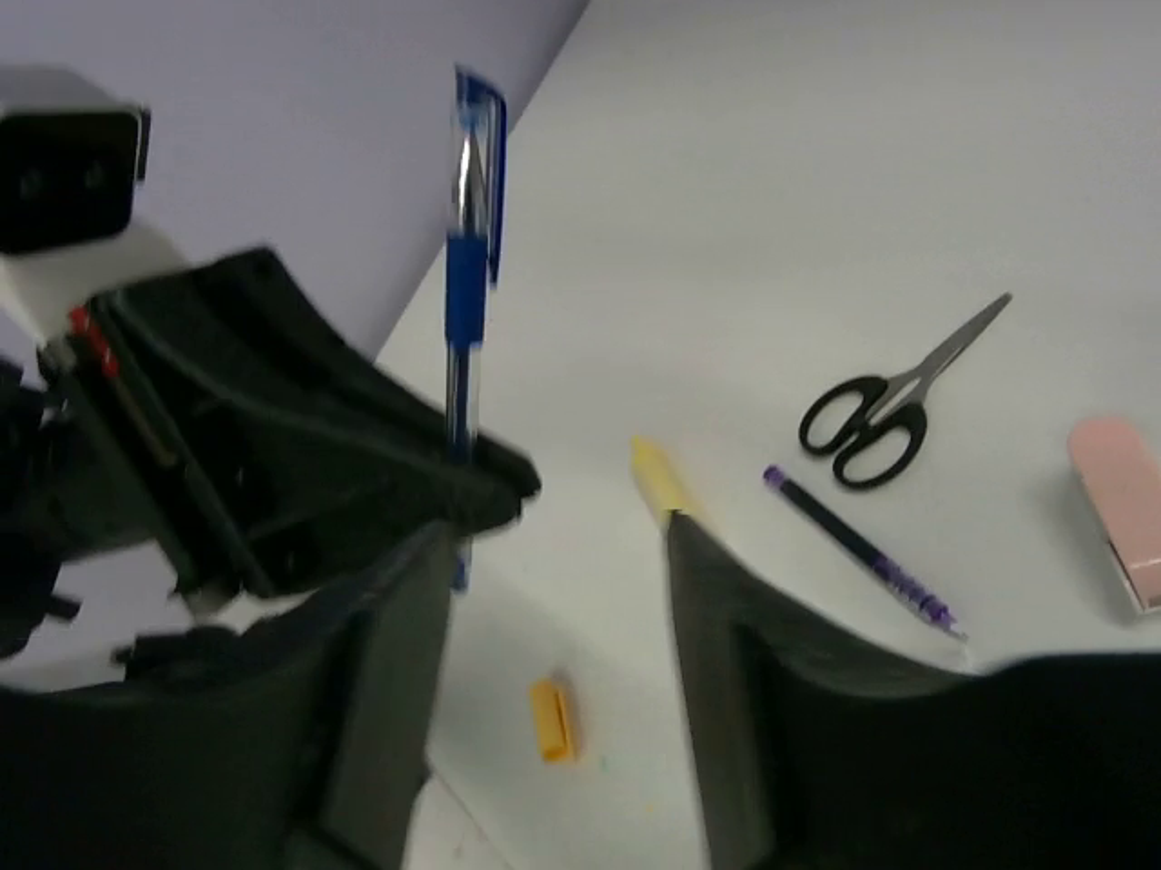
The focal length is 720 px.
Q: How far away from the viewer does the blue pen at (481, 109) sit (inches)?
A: about 7 inches
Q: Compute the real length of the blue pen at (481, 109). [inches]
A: about 4 inches
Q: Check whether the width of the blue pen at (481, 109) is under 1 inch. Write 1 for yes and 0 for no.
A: 1
